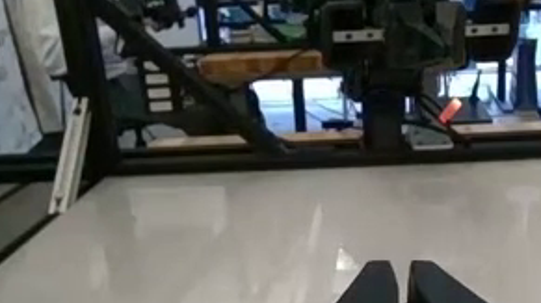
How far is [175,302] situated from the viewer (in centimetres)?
47.2

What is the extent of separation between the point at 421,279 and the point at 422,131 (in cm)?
69.0

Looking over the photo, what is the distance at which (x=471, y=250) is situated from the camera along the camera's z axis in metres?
0.500

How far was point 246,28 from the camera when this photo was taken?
6.626 ft

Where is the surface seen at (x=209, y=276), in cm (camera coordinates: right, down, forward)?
(-5.0, 10.4, 51.1)

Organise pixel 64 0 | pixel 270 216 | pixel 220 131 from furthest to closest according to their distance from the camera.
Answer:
pixel 220 131
pixel 64 0
pixel 270 216

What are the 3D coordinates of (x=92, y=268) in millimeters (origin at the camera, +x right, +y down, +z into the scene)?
(-154, 103, 550)

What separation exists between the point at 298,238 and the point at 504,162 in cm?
30.5

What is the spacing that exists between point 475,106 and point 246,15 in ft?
4.656

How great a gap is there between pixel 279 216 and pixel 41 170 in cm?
37.7

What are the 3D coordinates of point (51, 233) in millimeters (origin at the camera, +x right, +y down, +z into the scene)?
(-218, 84, 641)

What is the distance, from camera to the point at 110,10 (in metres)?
0.762

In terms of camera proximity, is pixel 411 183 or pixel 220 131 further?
pixel 220 131

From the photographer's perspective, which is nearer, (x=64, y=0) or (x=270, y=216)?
(x=270, y=216)

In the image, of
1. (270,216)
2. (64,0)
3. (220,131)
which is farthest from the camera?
(220,131)

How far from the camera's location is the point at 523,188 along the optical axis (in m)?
0.621

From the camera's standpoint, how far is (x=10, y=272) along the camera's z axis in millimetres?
561

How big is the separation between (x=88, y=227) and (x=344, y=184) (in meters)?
0.278

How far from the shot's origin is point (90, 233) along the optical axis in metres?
0.629

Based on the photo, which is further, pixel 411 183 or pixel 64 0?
pixel 64 0

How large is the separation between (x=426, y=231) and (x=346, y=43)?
0.629 feet

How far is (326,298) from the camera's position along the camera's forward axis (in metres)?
0.450

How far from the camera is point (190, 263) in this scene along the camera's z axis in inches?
21.23
